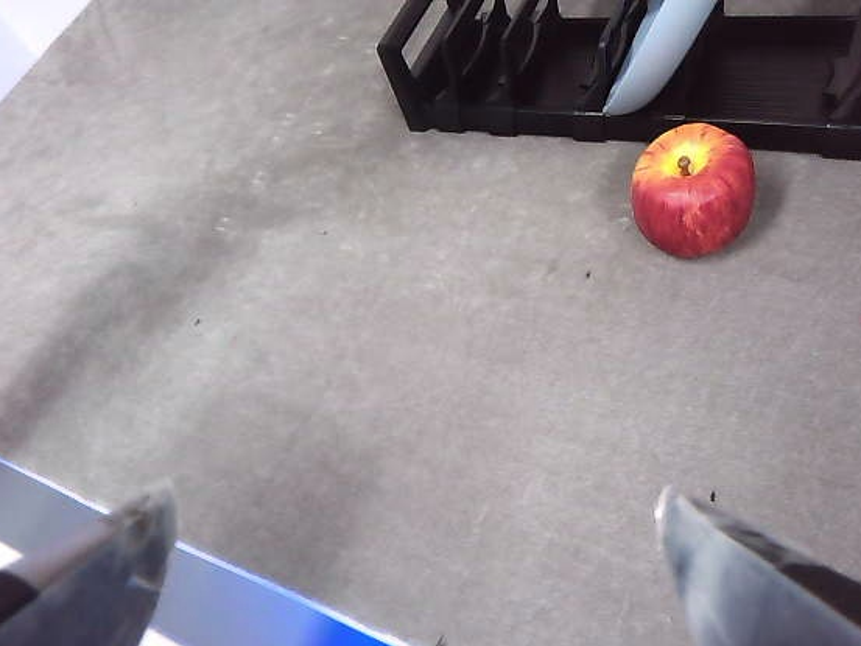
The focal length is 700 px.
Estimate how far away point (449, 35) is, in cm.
53.3
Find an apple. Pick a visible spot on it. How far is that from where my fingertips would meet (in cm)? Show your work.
Where the fingertips would meet: at (422, 506), depth: about 13.4 cm
Apple: at (692, 187), depth: about 39.1 cm
Forward = object depth - fingertip depth = 39.1 - 13.4 = 25.7 cm
Right of the fingertips: about 14.9 cm
Down from the fingertips: about -12.8 cm
Straight-line distance = sqrt(forward^2 + right^2 + down^2) = sqrt(25.7^2 + 14.9^2 + (-12.8)^2) = 32.3 cm
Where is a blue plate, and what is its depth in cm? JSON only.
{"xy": [660, 53], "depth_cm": 39.7}
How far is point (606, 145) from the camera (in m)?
0.510
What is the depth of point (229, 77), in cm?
71.3
